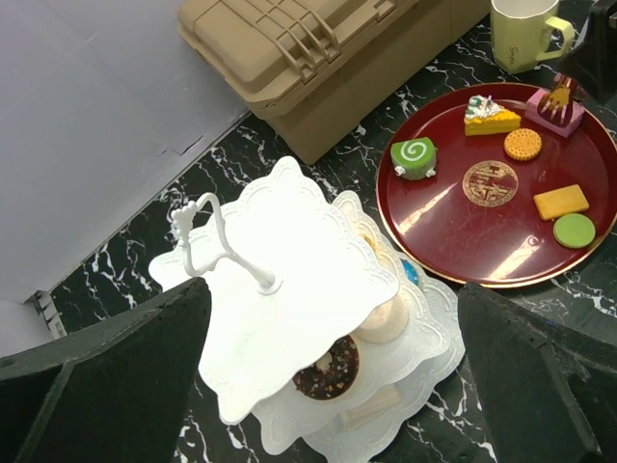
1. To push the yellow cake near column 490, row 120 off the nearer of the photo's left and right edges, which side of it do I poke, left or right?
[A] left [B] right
[A]
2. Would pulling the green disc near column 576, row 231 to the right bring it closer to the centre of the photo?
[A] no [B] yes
[A]
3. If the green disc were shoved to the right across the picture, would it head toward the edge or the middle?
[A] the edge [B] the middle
[A]
